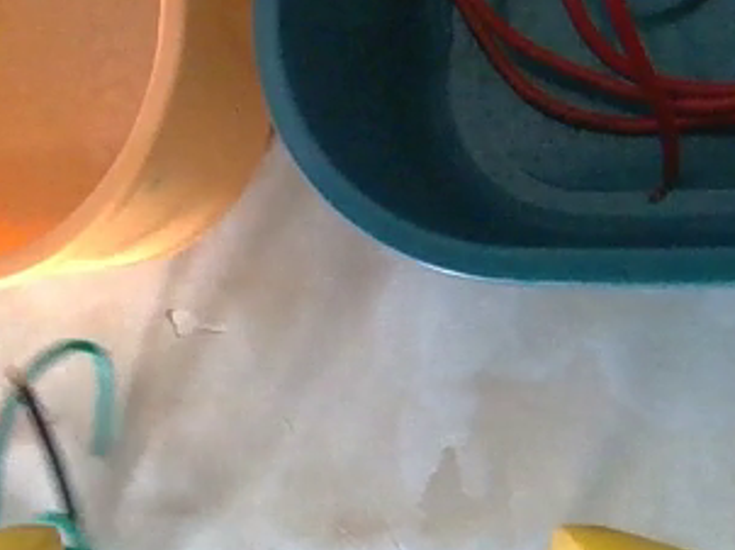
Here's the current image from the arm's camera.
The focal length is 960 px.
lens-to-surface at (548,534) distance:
208mm
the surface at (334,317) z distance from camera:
230mm
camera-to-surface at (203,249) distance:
244mm
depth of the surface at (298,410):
231mm
